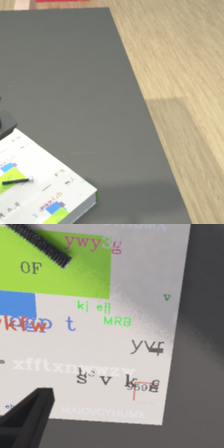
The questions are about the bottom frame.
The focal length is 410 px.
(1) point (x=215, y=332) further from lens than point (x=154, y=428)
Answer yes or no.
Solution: no
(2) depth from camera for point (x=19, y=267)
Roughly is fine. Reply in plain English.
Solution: Along the camera's viewing axis, point (x=19, y=267) is 214 mm out.
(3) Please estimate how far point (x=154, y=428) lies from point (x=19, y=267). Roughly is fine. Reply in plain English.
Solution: Measured in 3D, the distance from point (x=154, y=428) to point (x=19, y=267) is 170 mm.
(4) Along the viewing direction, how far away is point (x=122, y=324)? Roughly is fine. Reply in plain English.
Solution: From where the picture was taken, point (x=122, y=324) is about 228 mm away.
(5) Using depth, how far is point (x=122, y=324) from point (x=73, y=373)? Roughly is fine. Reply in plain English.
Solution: Taking depth into account, point (x=122, y=324) and point (x=73, y=373) are 46 mm apart.
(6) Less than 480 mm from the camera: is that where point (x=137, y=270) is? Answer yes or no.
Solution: yes
